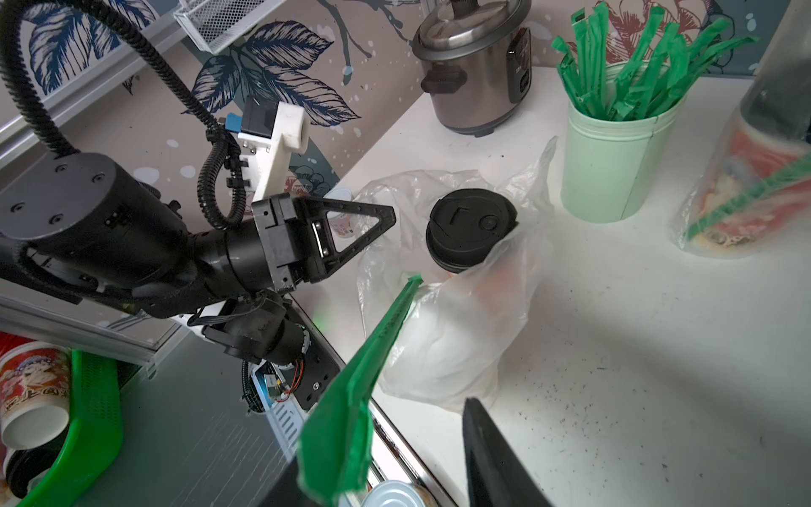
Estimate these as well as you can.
Prompt: How far across, left or right, is the black lid at x=474, y=215 from the jaws?
Response: 6.4 centimeters to the right

Prompt: How far across, left or right, is the white lid at x=398, y=492 from the jaws?
Response: 0.6 centimeters to the left

Prompt: What's the distance to the white lid at x=398, y=492 from the camera position?
Response: roughly 27.9 centimeters

Prompt: Up or down in the image to point at the white lid at x=398, y=492?
Response: down

Prompt: How far back from the lens is the black lid at x=474, y=215?
Response: roughly 26.3 centimeters

